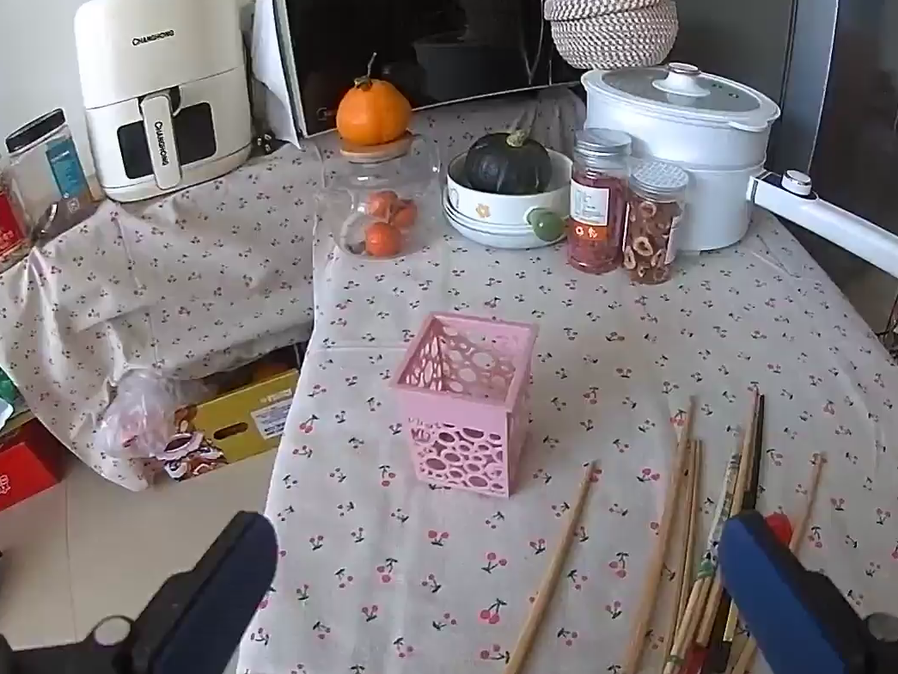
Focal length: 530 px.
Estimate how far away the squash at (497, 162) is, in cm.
59.8
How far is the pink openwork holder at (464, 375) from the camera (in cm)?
36.7
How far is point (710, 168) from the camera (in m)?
0.490
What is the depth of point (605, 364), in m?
0.459
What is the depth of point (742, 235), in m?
0.579
